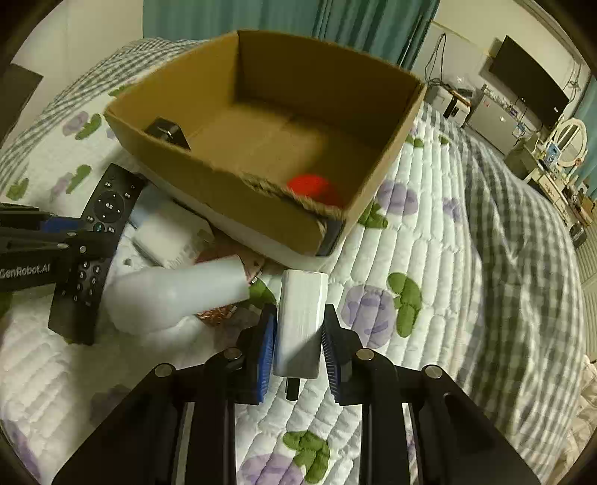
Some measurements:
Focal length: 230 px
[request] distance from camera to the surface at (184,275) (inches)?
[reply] Roughly 5.4 in from the viewpoint.
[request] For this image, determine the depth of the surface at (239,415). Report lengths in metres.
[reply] Close to 0.123 m.
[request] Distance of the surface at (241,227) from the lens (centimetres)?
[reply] The depth is 13.8 cm.
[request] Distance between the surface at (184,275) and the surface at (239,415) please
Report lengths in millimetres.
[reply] 103 mm or so.
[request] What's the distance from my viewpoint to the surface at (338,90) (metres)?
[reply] About 0.201 m from the camera.
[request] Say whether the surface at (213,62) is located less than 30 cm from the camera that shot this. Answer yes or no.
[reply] yes
